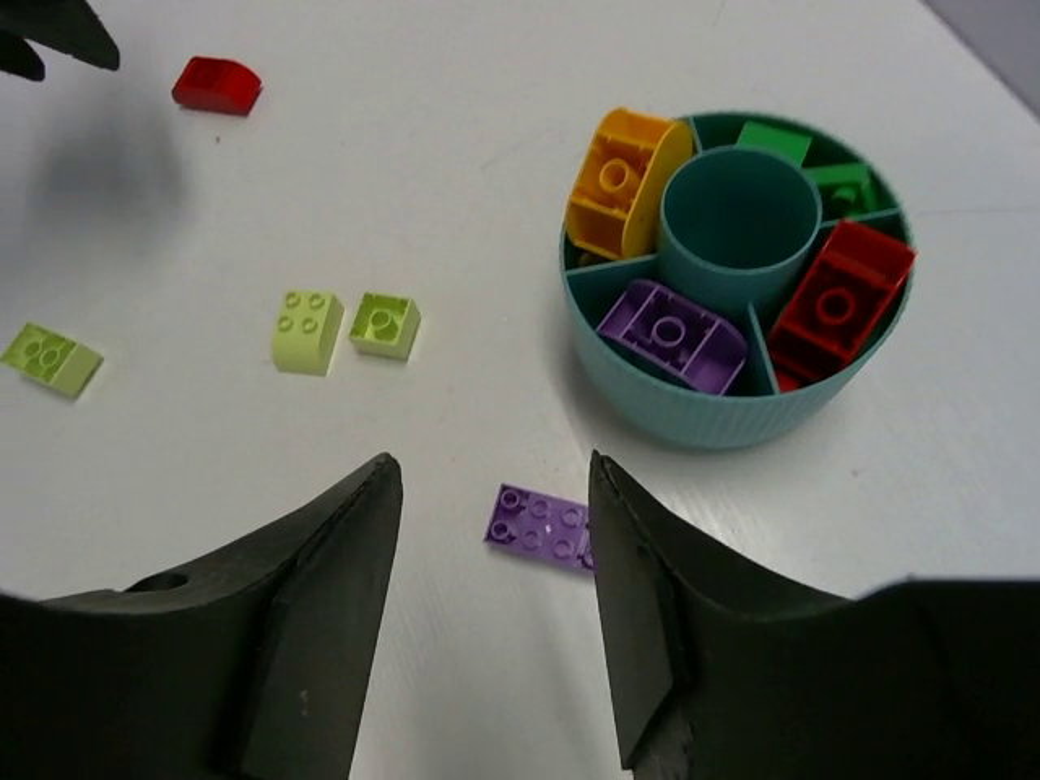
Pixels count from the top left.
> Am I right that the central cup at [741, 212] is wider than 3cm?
yes
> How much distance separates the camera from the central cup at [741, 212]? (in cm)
approx. 28.4cm
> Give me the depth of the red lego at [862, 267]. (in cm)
approx. 25.4cm
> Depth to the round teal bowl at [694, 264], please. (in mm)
approx. 250mm
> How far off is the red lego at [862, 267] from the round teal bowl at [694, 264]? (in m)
approx. 0.069m
